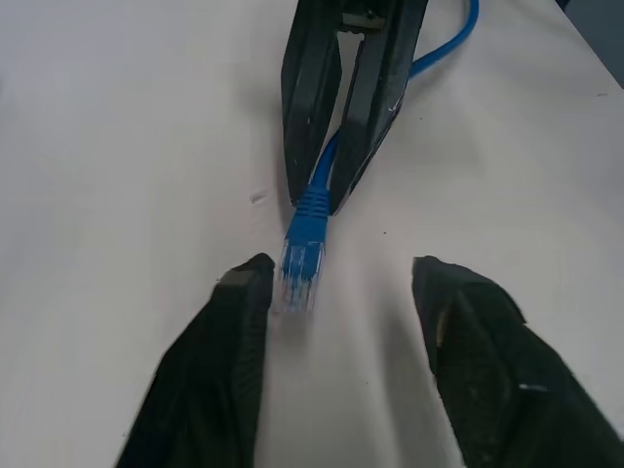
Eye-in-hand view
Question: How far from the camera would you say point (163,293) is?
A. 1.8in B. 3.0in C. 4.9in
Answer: C. 4.9in

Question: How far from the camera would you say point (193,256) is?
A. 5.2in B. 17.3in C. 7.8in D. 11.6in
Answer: A. 5.2in

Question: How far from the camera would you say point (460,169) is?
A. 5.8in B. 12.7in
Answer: A. 5.8in

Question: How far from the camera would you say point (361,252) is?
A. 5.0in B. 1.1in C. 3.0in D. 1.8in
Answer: A. 5.0in

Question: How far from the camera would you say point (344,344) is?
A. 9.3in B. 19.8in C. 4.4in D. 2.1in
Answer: C. 4.4in

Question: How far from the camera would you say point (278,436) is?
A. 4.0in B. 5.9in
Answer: A. 4.0in

